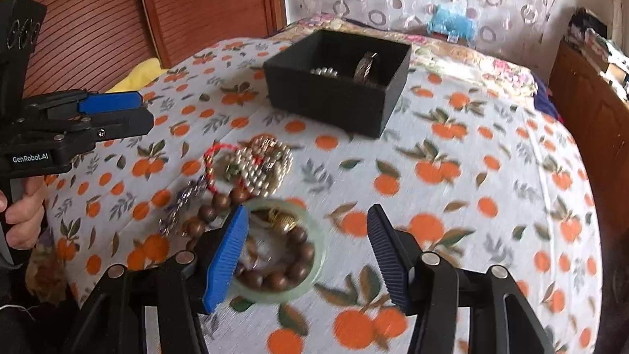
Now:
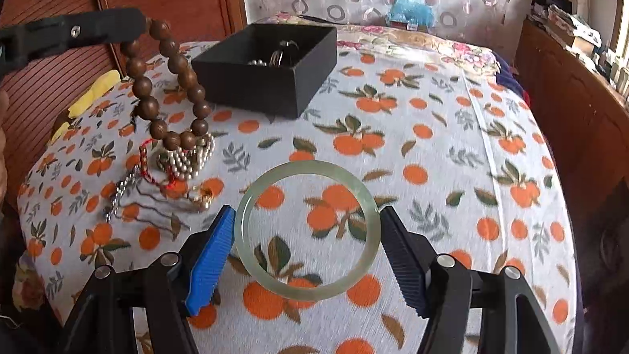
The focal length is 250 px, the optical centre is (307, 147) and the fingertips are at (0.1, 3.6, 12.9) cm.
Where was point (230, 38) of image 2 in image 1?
[297, 43]
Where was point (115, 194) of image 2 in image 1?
[174, 205]
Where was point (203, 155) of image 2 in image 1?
[281, 171]
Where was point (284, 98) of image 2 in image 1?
[368, 117]
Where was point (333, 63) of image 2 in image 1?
[405, 81]
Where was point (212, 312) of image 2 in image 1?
[298, 344]
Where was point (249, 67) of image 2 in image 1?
[331, 80]
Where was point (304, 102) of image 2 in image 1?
[384, 123]
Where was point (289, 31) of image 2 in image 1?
[362, 43]
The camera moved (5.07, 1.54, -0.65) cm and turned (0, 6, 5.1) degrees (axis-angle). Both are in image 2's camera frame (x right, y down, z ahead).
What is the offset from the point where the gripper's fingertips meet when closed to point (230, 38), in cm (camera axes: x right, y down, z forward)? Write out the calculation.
In image 1: (297, 43)
Lens distortion: too large to triangulate
Depth by eye: about 28.9 cm
Right of the camera: about -9.9 cm
Down from the camera: about -14.1 cm
From the fingertips = (right, down, depth) - fingertips = (-9.9, -14.1, 28.9) - (0.1, 3.6, 12.9) = (-10.0, -17.7, 16.0) cm
Would closing now pinch that exact spot? no
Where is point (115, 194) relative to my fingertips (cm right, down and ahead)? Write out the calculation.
In image 1: (174, 205)
Lens distortion: too large to triangulate
Depth by eye: about 18.1 cm
Right of the camera: about -18.1 cm
Down from the camera: about 4.4 cm
From the fingertips = (right, down, depth) - fingertips = (-18.1, 4.4, 18.1) - (0.1, 3.6, 12.9) = (-18.2, 0.8, 5.2) cm
Would closing now pinch that exact spot? no
